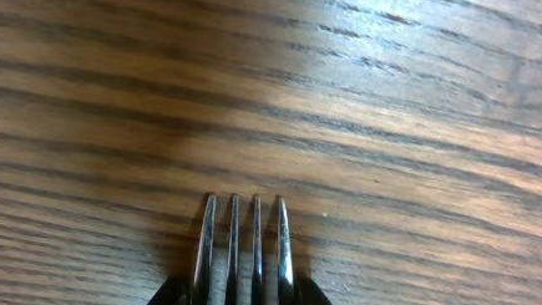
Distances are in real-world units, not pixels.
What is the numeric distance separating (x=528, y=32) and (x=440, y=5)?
0.02m

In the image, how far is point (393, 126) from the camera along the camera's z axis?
8.3 cm

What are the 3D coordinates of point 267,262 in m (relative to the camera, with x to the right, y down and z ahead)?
(-0.001, 0.025, 0.091)

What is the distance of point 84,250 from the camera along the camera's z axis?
0.09 meters

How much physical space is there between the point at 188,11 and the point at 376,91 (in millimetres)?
39

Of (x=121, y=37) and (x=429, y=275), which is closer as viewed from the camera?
(x=121, y=37)

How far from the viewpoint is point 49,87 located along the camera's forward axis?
7.7 cm

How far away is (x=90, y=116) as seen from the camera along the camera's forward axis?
0.08 m

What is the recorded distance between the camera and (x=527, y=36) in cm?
7.9

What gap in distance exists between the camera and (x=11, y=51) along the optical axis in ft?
0.24

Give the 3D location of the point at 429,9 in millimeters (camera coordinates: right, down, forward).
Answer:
(29, -26, 76)

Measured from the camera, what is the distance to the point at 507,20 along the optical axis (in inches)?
3.05

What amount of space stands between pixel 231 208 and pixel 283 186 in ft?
0.04

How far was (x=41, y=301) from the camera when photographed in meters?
0.09

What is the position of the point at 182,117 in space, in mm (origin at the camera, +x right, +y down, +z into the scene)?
(-18, -7, 80)

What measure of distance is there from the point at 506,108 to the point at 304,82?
0.134 feet

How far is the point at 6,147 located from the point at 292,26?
63 millimetres

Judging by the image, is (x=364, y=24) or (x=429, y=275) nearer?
(x=364, y=24)

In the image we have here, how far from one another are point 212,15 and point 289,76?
1.8 cm

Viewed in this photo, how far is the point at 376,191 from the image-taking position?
0.09m
